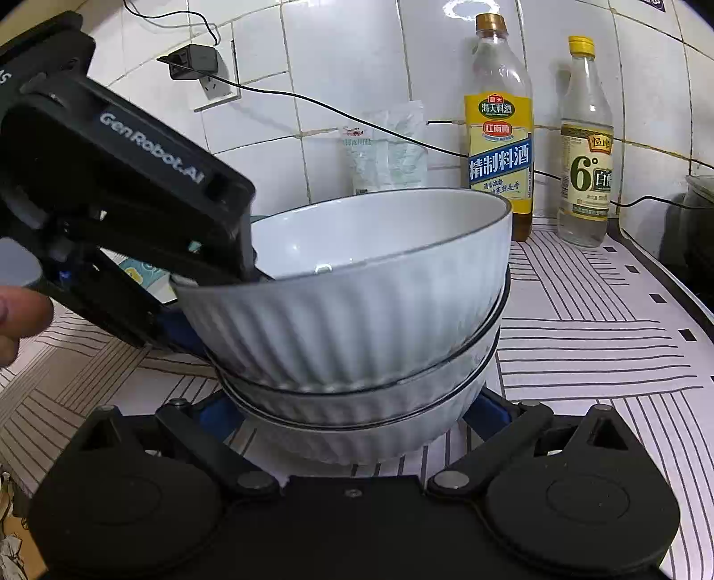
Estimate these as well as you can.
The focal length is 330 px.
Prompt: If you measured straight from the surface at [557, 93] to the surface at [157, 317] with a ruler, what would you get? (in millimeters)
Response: 480 mm.

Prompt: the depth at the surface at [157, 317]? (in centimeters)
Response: 14 cm.

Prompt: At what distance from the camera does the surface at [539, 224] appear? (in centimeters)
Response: 37 cm.

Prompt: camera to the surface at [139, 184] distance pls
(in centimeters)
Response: 6 cm.

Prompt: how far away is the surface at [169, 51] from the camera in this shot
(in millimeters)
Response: 344 mm.

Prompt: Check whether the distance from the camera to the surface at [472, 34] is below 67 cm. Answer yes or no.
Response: Yes.

